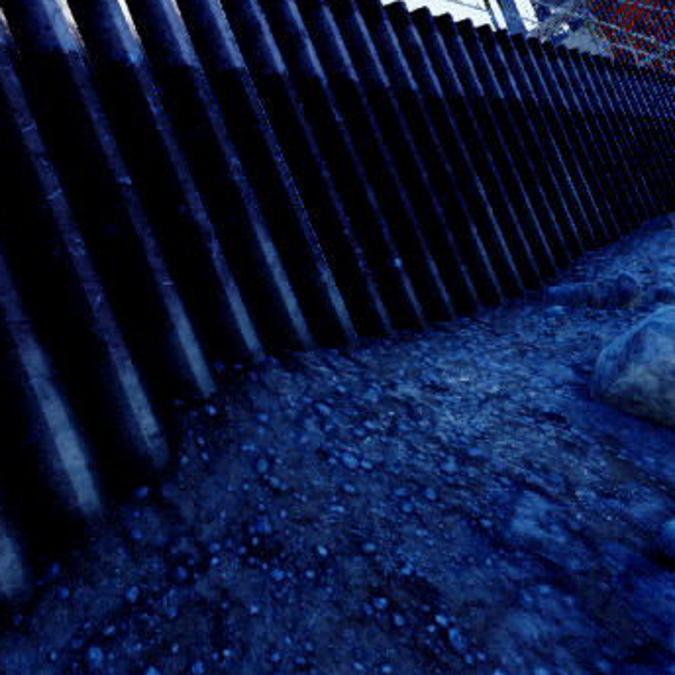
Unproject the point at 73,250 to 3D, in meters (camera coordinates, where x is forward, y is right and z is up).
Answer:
(4.34, -1.70, 0.56)

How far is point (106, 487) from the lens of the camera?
4037 millimetres

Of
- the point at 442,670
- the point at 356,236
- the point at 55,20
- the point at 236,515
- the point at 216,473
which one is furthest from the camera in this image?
the point at 356,236

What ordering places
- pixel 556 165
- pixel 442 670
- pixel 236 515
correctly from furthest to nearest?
pixel 556 165, pixel 236 515, pixel 442 670

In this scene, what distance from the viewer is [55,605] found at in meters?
3.44

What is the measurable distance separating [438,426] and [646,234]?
24.5 feet

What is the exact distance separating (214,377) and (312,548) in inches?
64.4

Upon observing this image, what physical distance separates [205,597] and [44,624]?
0.82 m

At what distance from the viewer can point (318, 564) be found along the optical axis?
3486 millimetres

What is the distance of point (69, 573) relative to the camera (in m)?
3.59

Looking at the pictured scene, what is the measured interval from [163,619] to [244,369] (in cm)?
196

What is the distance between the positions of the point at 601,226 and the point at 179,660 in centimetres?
882

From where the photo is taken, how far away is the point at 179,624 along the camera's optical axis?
3270mm

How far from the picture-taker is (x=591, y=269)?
8.28m

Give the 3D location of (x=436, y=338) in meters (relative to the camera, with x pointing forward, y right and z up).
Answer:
(5.98, 0.97, -0.02)

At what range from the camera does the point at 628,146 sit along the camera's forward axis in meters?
11.5

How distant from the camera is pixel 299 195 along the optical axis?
19.6ft

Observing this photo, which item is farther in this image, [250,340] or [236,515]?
[250,340]

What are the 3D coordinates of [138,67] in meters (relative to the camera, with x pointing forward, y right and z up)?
(5.15, -1.51, 2.08)

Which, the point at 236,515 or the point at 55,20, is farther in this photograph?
the point at 55,20

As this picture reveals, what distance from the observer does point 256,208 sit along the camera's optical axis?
17.7 feet

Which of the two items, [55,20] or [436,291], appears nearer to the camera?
[55,20]

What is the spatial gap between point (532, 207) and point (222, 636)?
7.22m
